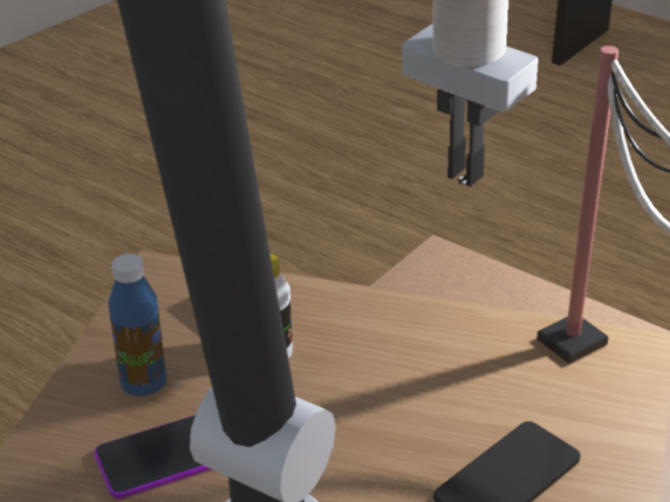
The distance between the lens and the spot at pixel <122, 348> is 120.3 centimetres.
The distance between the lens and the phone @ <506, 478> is 112.4 centimetres.
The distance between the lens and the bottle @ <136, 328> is 118.5 centimetres.
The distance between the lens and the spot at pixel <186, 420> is 119.3 centimetres.
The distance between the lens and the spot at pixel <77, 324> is 267.2 centimetres.
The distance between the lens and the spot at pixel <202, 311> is 84.9 centimetres.
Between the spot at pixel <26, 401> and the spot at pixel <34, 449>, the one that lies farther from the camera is the spot at pixel <26, 401>.
